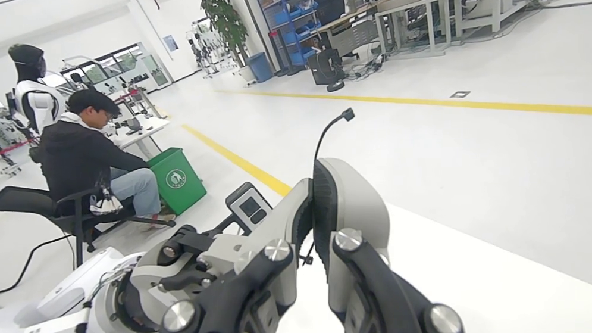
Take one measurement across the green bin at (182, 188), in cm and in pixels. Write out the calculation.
Real size ≈ 49.1 cm
Edge pixels: (160, 153), (190, 205)
Size in the image = sqrt((190 - 160)^2 + (205 - 153)^2) = 60 px
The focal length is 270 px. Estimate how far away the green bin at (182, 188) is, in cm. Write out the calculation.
Distance from the camera = focal length * real size / size in the image = 270 * 49.1 / 60 = 220.9 cm
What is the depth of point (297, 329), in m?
0.403
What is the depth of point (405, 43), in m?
3.945
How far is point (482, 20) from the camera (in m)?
3.079
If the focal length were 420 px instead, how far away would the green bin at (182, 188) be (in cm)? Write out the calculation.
Distance from the camera = focal length * real size / size in the image = 420 * 49.1 / 60 = 343.7 cm
